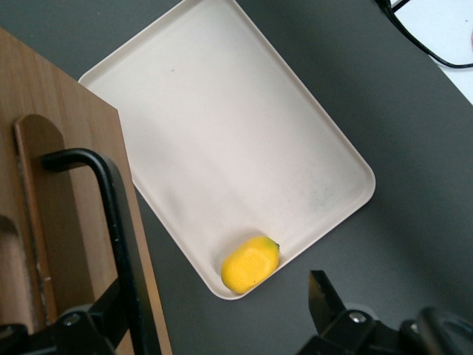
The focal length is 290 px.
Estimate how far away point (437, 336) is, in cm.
8.6
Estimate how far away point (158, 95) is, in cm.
40.8
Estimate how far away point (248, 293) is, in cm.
38.9
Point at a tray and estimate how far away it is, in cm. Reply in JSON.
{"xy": [239, 157], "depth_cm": 39.9}
